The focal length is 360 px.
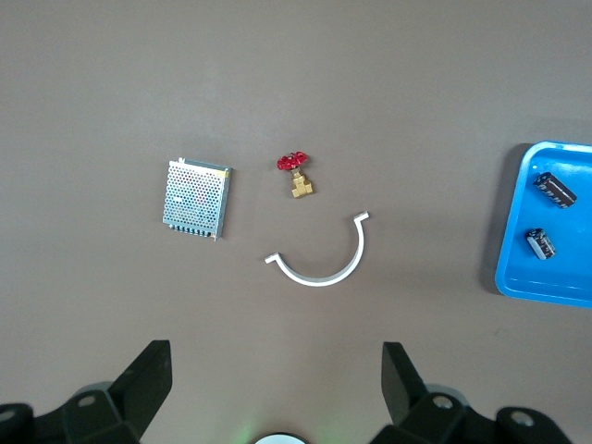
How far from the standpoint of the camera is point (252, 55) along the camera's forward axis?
60.6 cm

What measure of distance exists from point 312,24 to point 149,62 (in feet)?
0.95

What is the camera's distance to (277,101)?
61.5cm

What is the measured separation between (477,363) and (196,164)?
0.63 metres

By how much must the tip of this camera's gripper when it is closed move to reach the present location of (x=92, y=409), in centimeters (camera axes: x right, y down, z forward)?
(-4.8, -1.0, -6.3)

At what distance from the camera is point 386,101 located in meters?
0.60

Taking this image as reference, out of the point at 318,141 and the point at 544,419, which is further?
the point at 318,141

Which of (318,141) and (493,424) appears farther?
(318,141)

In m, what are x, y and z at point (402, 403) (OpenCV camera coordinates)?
(0.035, 0.060, 0.119)

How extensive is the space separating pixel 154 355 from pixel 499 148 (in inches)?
24.90

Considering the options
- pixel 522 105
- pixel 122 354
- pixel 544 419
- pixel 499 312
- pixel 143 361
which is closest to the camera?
pixel 544 419

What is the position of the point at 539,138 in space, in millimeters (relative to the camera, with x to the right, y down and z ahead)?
(400, -146, 590)

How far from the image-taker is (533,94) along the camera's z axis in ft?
1.90

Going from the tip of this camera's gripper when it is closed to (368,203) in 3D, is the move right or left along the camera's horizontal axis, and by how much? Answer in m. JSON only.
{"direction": "right", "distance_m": 0.133}

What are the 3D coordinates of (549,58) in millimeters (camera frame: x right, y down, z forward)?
(402, -268, 569)

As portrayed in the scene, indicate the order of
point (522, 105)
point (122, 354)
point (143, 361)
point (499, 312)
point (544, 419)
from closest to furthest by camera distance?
point (544, 419) < point (143, 361) < point (522, 105) < point (499, 312) < point (122, 354)

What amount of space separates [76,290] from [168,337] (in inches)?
8.12

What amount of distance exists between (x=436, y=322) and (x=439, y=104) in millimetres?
385

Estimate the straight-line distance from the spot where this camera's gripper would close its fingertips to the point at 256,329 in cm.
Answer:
54.8

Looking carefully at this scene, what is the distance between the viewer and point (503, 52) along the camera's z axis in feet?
1.88

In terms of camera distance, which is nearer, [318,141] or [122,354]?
[318,141]

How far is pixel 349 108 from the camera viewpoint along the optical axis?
60.7 cm

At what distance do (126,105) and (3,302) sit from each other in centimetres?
48.0

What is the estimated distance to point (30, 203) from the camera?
0.68 metres

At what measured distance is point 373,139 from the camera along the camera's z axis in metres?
0.61

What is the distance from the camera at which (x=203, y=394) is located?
2.373 ft

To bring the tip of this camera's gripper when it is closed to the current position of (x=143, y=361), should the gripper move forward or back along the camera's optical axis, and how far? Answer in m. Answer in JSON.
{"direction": "back", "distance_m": 0.034}
